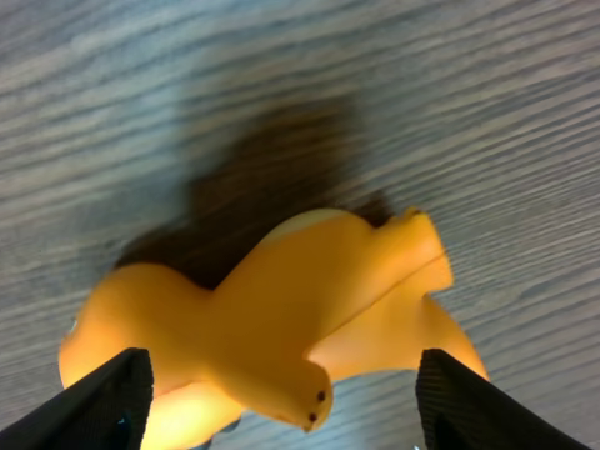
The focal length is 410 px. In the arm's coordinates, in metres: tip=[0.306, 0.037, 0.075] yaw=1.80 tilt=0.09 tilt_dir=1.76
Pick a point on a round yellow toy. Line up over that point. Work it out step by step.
Round yellow toy: at (321, 314)
Spot straight below the gripper: (268, 293)
Gap right in the picture ≈ 0.015 m
Gap up in the picture ≈ -0.001 m
Picture right, in the arm's axes = (cos(yaw), sin(yaw)) = (cos(1.80), sin(1.80)) = (-0.227, 0.974)
Picture up, in the arm's axes = (-sin(yaw), cos(yaw)) = (-0.974, -0.227)
Move = gap right × picture right + gap up × picture up = 0.015 × (-0.227, 0.974) + (-0.001) × (-0.974, -0.227) = (-0.002, 0.015) m
New position = tip + move = (0.306, 0.037) + (-0.002, 0.015) = (0.304, 0.052) m
Distance to move = √((-0.002)² + 0.015²) = 0.015 m
Lined up to begin with (within 0.02 m)? 0.015 < 0.02, so yes
